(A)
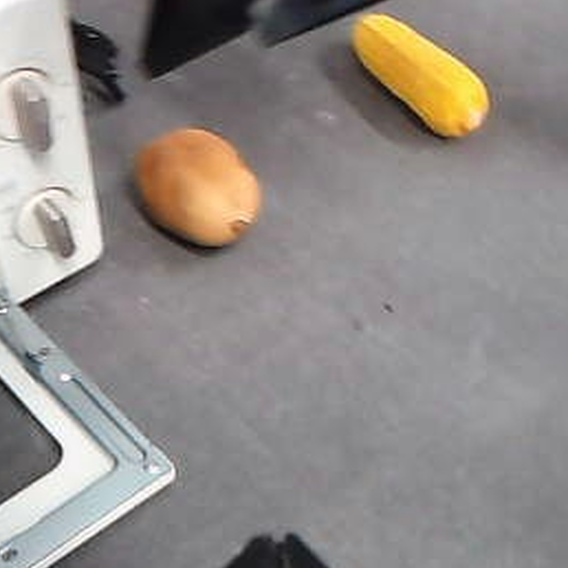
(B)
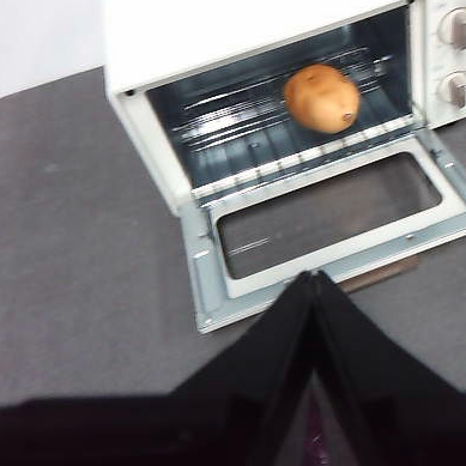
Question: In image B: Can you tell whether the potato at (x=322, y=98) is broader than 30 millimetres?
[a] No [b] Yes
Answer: b

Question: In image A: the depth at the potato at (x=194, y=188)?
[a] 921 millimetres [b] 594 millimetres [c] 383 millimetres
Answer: b

